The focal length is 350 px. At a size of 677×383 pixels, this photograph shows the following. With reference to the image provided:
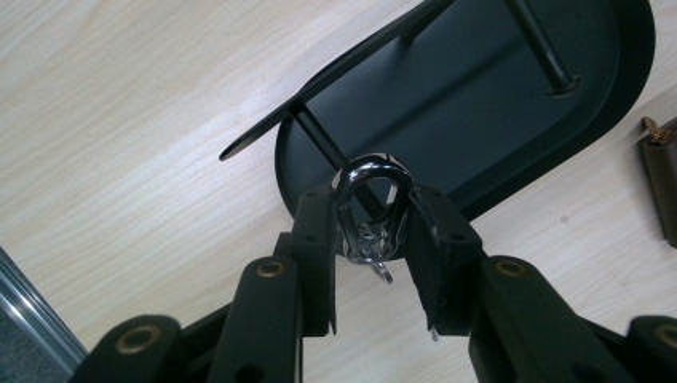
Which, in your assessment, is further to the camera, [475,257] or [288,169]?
[288,169]

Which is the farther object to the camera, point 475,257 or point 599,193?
point 599,193

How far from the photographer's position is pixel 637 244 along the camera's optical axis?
0.297 meters

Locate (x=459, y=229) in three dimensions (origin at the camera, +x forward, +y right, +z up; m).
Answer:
(0.081, 0.028, -0.009)

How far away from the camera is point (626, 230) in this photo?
29.5 cm

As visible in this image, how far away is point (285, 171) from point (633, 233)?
0.301m

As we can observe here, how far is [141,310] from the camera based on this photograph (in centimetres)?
29.1

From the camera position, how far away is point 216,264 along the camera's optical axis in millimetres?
287

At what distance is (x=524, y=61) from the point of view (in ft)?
0.886

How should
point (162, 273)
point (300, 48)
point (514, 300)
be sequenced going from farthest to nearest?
point (162, 273)
point (300, 48)
point (514, 300)

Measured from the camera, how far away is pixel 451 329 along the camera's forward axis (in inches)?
3.22

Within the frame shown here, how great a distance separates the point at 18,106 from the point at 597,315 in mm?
510

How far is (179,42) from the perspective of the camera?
262mm

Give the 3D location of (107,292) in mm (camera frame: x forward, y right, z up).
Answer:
(287, -193, -84)

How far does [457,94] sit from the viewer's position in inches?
10.72

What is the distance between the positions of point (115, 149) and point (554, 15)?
359mm
